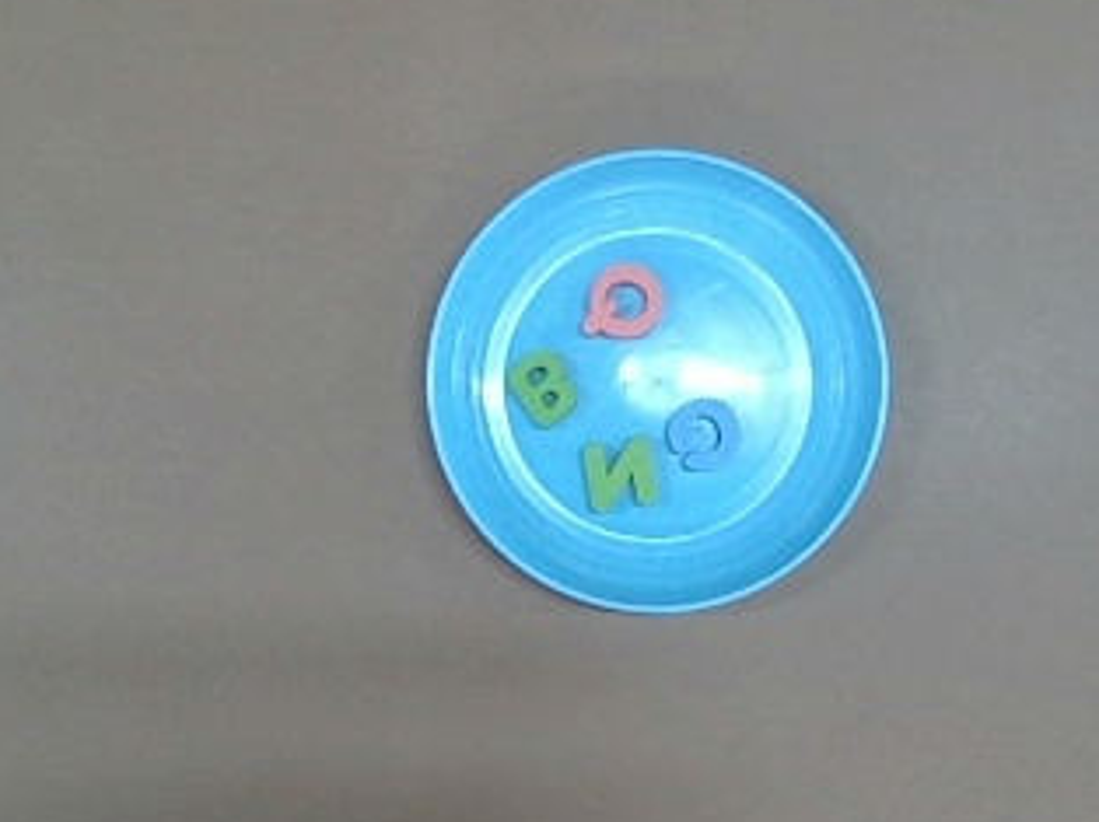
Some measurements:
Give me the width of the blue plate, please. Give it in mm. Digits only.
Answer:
197
